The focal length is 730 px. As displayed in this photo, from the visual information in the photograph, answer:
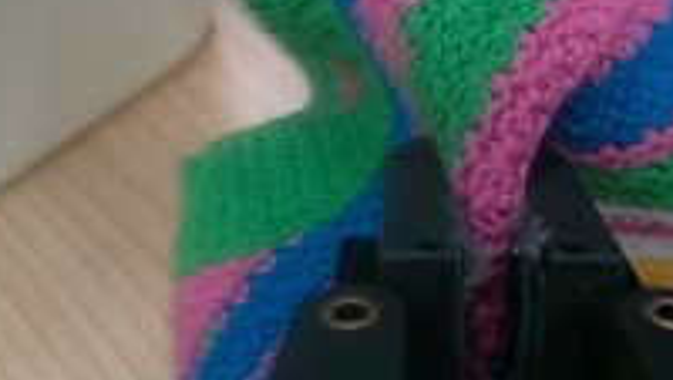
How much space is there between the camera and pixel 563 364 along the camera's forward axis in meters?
0.078

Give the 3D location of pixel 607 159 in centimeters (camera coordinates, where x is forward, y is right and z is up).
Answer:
(9.7, 3.7, 0.4)

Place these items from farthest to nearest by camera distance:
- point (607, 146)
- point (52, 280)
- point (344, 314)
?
point (52, 280)
point (607, 146)
point (344, 314)

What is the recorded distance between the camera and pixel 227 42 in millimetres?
267

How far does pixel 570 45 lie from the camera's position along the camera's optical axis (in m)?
0.088

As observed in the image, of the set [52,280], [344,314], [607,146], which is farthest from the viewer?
[52,280]

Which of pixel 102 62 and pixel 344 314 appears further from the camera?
pixel 102 62

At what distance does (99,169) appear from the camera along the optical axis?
24.3 centimetres

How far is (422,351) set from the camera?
7.9 centimetres

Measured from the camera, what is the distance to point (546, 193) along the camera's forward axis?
8.9 centimetres

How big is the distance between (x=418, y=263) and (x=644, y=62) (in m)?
0.042

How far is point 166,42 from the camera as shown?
24.2cm

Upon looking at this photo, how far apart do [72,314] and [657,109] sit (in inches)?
7.14

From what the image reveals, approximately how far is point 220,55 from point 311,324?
20.6 cm

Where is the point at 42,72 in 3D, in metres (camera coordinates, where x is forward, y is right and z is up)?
(0.210, -0.082, 0.033)

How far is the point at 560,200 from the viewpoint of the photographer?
8.7cm

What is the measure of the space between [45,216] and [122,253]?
0.028m

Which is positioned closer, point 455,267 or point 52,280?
point 455,267

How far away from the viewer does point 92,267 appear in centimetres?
22.8

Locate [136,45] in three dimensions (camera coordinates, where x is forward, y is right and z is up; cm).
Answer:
(23.2, -6.2, 4.5)

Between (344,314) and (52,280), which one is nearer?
(344,314)

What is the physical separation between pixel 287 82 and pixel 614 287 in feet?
0.646
